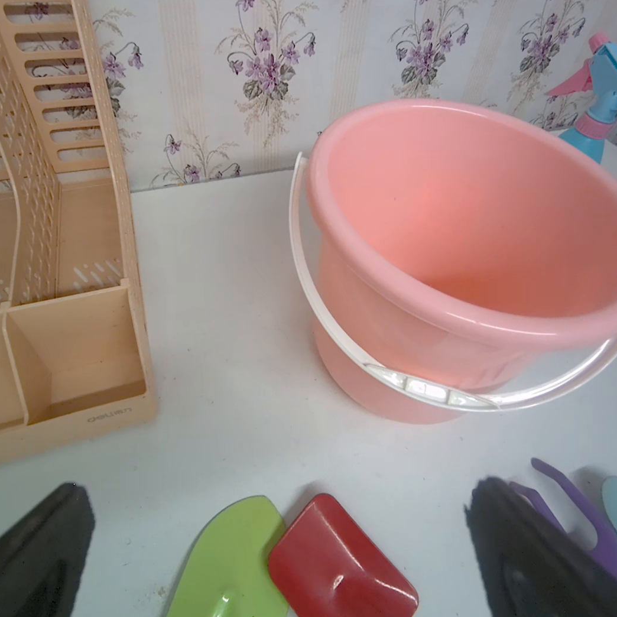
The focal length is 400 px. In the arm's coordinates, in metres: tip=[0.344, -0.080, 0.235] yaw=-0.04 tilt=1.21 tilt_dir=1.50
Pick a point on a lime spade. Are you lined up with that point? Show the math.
Lime spade: pixel (232, 562)
Spot straight below the gripper: (257, 601)
Gap right in the picture ≈ -0.018 m
Gap up in the picture ≈ 0.019 m
Picture right, in the arm's axes = (cos(yaw), sin(yaw)) = (cos(-0.04), sin(-0.04)) = (0.999, -0.040)
Picture up, in the arm's axes = (-sin(yaw), cos(yaw)) = (0.040, 0.999)
Move = gap right × picture right + gap up × picture up = -0.018 × (0.999, -0.040) + 0.019 × (0.040, 0.999) = (-0.017, 0.020) m
Target = tip + move = (0.344, -0.080) + (-0.017, 0.020) = (0.327, -0.060) m
Length of the move = √((-0.017)² + 0.020²) = 0.026 m
Lined up (within 0.02 m)? 0.026 ≥ 0.02, so no
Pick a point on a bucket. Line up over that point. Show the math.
Bucket: pixel (478, 217)
Spot straight below the gripper: (257, 601)
Gap right in the picture ≈ 0.185 m
Gap up in the picture ≈ 0.246 m
Picture right, in the arm's axes = (cos(yaw), sin(yaw)) = (cos(-0.04), sin(-0.04)) = (0.999, -0.040)
Picture up, in the arm's axes = (-sin(yaw), cos(yaw)) = (0.040, 0.999)
Move = gap right × picture right + gap up × picture up = 0.185 × (0.999, -0.040) + 0.246 × (0.040, 0.999) = (0.195, 0.238) m
Target = tip + move = (0.344, -0.080) + (0.195, 0.238) = (0.539, 0.158) m
Length of the move = √(0.195² + 0.238²) = 0.308 m
Lined up before moving (within 0.02 m)? 0.308 ≥ 0.02, so no
